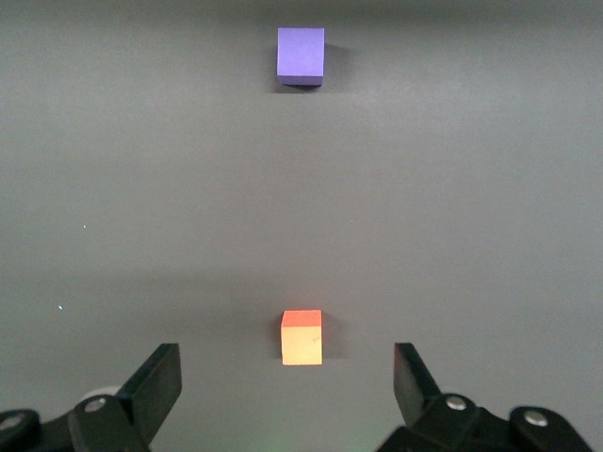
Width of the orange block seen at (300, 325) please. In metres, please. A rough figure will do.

Roughly 0.06 m

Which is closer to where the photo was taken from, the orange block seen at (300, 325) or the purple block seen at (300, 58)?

The purple block

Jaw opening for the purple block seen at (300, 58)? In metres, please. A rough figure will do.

Roughly 0.06 m

